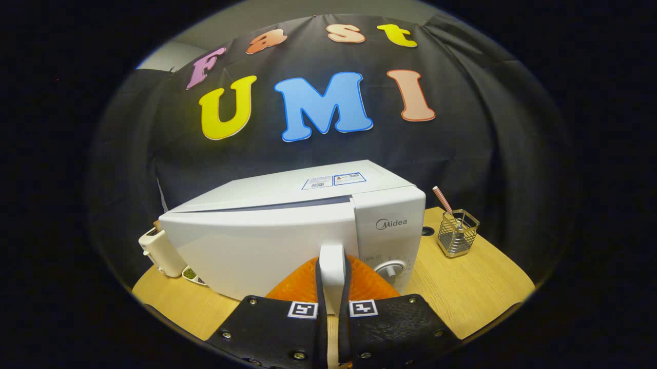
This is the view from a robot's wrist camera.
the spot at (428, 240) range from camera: 39.7 cm
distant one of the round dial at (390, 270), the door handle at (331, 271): the round dial
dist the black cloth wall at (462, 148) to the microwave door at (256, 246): 71.4 cm
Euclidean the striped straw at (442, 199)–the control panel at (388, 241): 27.3 cm
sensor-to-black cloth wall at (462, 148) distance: 49.0 cm
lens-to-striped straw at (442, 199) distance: 33.8 cm
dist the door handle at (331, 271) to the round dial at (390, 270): 8.8 cm
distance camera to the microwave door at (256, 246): 14.6 cm
